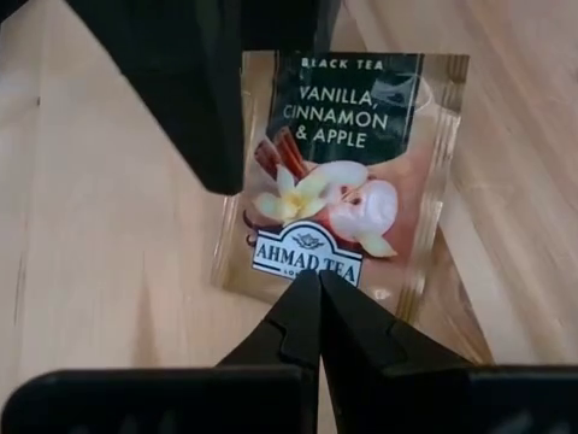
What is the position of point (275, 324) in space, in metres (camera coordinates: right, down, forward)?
(-0.003, 0.020, 0.072)

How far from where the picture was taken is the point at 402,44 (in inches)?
4.92

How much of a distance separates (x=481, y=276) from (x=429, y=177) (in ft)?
0.10

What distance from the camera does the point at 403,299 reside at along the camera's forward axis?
0.11 m

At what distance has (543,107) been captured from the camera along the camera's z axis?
10.6 centimetres

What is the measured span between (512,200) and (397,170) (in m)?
0.03

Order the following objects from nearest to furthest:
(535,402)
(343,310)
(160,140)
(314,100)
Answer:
(535,402), (343,310), (314,100), (160,140)

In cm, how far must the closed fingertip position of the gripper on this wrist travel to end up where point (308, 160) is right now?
4.0

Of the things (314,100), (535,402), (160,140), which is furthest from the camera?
(160,140)

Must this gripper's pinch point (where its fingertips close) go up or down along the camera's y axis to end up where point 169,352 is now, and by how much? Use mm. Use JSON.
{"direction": "down", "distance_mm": 26}

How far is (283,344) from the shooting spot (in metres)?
0.06

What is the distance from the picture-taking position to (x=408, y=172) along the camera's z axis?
11.2cm

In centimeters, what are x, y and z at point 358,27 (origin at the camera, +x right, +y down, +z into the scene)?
(2.3, -6.4, 13.1)

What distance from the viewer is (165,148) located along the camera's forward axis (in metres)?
0.15

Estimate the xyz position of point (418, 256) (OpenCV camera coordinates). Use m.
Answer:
(0.035, 0.011, 0.107)

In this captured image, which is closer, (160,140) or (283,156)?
(283,156)

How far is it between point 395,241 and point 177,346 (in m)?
0.08

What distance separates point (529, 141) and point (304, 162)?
0.06 m

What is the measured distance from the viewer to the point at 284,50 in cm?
13.0

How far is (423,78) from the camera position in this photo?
0.11m

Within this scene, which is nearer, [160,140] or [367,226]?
[367,226]

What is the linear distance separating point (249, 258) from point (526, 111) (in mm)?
92

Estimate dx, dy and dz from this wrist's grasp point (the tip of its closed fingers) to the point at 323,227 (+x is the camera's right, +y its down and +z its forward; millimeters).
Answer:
(1, -15, 11)

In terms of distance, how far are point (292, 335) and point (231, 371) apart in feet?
0.11

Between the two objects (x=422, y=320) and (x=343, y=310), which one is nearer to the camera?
(x=343, y=310)

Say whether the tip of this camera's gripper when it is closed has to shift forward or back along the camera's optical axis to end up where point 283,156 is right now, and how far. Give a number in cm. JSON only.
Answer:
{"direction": "forward", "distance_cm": 1.9}

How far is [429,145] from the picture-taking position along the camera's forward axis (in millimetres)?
111
